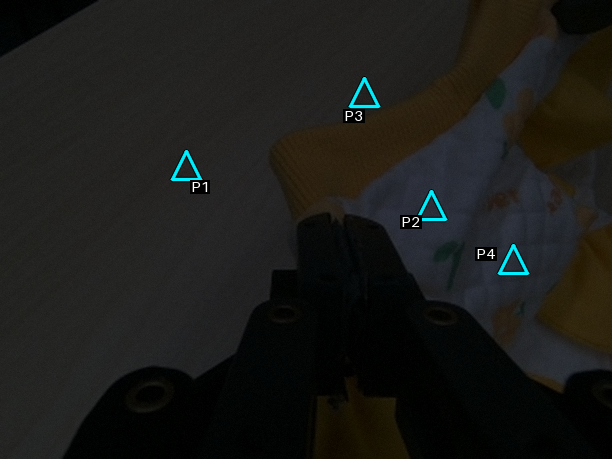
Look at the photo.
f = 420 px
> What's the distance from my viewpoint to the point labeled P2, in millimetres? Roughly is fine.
105 mm, roughly.
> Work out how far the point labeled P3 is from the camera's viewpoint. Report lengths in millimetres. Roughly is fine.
Somewhere near 298 mm.
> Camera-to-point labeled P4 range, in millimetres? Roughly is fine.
Around 131 mm.
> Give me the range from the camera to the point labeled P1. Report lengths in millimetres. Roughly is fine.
265 mm.
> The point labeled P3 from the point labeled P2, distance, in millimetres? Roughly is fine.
It comes to 215 mm.
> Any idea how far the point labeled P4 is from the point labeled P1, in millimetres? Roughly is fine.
I'd say 202 mm.
